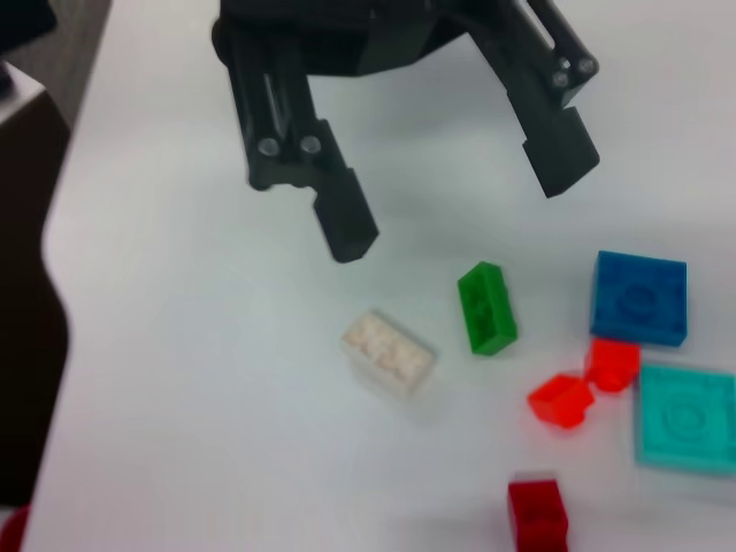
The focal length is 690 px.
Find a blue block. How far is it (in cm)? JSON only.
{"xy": [639, 292], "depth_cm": 25.7}
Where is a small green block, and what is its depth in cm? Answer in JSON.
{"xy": [484, 293], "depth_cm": 26.0}
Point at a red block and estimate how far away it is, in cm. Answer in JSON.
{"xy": [612, 361], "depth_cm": 23.9}
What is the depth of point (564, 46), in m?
0.20
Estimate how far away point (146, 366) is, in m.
0.27
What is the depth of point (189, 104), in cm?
33.9
